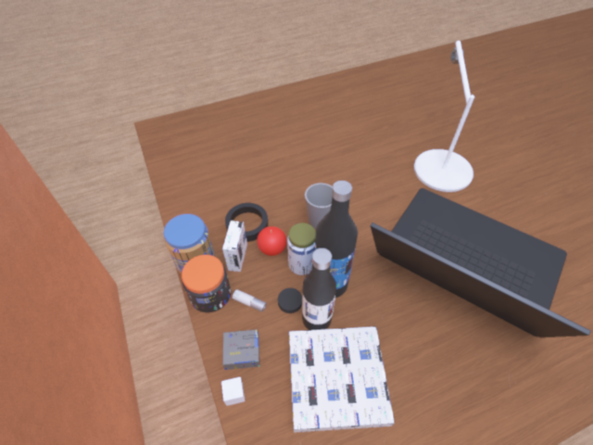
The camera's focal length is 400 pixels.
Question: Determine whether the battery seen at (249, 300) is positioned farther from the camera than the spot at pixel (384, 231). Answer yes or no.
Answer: yes

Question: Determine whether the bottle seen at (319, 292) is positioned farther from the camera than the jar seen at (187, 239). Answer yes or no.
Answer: no

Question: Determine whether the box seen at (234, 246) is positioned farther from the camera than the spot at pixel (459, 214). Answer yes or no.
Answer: no

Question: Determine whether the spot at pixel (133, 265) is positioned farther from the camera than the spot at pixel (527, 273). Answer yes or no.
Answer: yes

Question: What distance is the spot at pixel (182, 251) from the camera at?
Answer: approx. 796 mm

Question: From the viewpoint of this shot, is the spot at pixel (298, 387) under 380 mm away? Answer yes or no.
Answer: no

